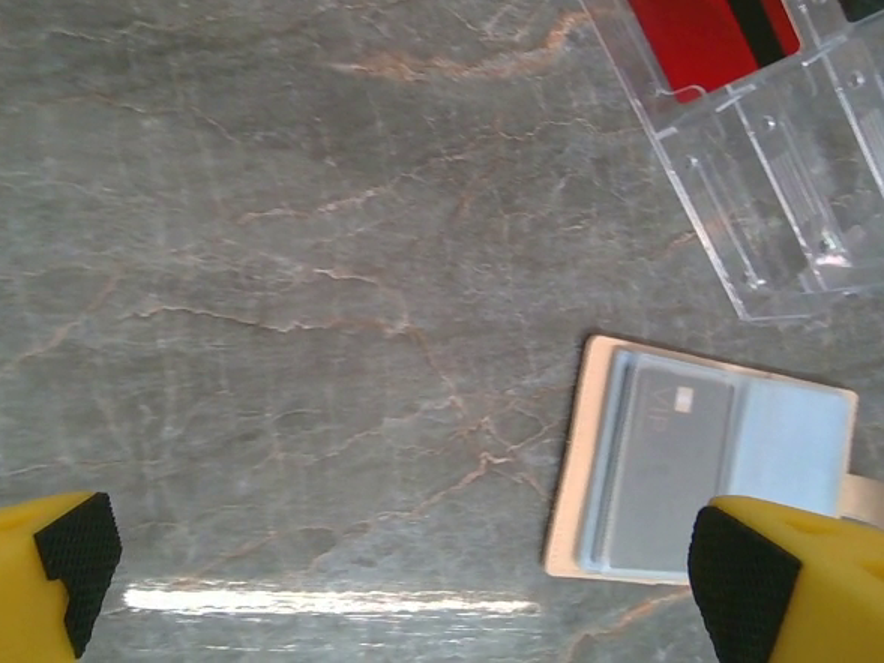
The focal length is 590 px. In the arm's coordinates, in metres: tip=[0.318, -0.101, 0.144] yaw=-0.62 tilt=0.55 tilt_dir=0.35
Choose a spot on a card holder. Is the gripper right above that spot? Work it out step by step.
Card holder: pixel (802, 437)
Spot straight below the gripper: (291, 395)
Gap right in the picture ≈ 0.240 m
Gap up in the picture ≈ -0.034 m
Picture right, in the arm's axes = (cos(yaw), sin(yaw)) = (cos(-0.62), sin(-0.62)) = (0.814, -0.581)
Picture up, in the arm's axes = (-sin(yaw), cos(yaw)) = (0.581, 0.814)
Move = gap right × picture right + gap up × picture up = 0.240 × (0.814, -0.581) + (-0.034) × (0.581, 0.814) = (0.176, -0.167) m
Target = tip + move = (0.318, -0.101) + (0.176, -0.167) = (0.494, -0.268) m
Distance to move = √(0.176² + (-0.167)²) = 0.243 m
Lined up (within 0.02 m)? 0.243 ≥ 0.02, so no
